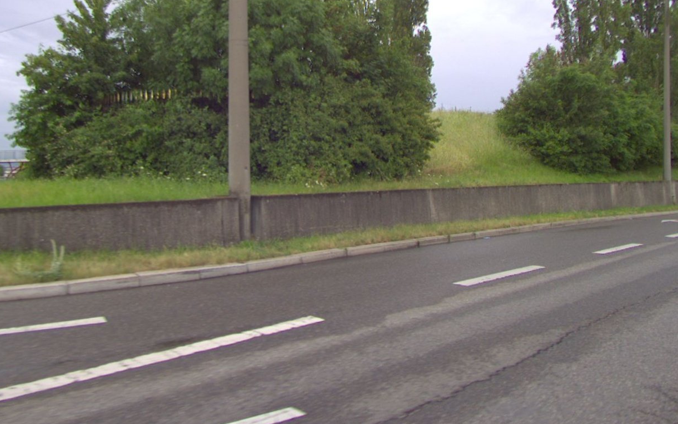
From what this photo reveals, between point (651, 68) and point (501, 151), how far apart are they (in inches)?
1488

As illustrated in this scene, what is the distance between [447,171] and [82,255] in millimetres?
16616

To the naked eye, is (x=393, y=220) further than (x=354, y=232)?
Yes

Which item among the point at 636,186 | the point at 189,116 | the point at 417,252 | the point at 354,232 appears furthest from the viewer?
the point at 636,186

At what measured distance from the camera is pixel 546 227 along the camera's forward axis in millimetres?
18663

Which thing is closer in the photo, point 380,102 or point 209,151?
point 209,151

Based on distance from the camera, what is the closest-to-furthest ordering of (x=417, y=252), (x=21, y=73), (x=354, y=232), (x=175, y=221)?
1. (x=175, y=221)
2. (x=417, y=252)
3. (x=354, y=232)
4. (x=21, y=73)

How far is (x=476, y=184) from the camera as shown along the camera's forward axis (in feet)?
62.2

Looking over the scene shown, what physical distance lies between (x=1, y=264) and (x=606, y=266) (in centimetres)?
1020

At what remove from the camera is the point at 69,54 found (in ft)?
56.4

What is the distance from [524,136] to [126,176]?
819 inches

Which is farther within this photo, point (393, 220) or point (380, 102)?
point (380, 102)

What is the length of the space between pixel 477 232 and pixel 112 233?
31.9 feet

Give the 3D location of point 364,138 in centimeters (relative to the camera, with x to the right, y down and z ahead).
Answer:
(74, -215, 1694)

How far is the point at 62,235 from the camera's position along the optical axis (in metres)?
8.88

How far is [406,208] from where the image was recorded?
51.2 ft

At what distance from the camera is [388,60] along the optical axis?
19487 mm

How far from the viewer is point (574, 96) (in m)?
28.1

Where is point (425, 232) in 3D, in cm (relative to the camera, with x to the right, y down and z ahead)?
(212, 48, 1422)

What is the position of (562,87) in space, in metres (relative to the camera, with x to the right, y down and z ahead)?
(10.61, -5.82, 27.92)

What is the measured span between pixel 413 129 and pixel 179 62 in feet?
26.1

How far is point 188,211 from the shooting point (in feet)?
33.4

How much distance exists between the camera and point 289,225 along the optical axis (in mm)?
12105
